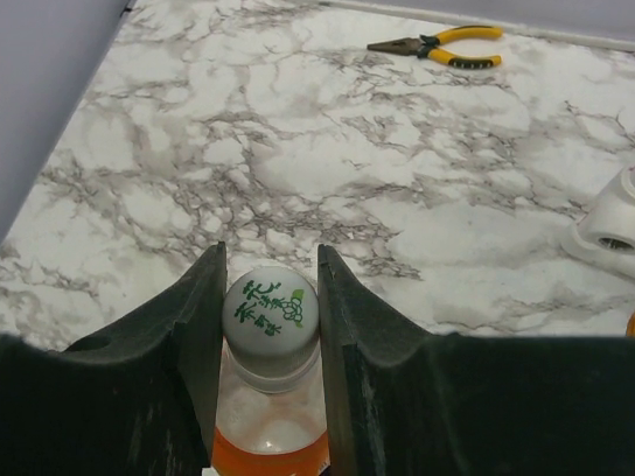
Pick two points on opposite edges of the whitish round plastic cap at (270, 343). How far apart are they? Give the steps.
Actual size ≈ 3.8 cm
Edges: (270, 266), (270, 391)
Size in pixels = 391 − 266 = 125 px
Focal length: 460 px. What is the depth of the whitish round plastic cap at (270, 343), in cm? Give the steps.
Distance = focal length × actual size / size in pixels = 460 × 3.8 / 125 = 14.0 cm
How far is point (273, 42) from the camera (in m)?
0.647
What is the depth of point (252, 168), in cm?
58.5
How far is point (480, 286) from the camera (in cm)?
47.4
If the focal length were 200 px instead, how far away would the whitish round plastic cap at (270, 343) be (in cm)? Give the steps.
Distance = focal length × actual size / size in pixels = 200 × 3.8 / 125 = 6.1 cm
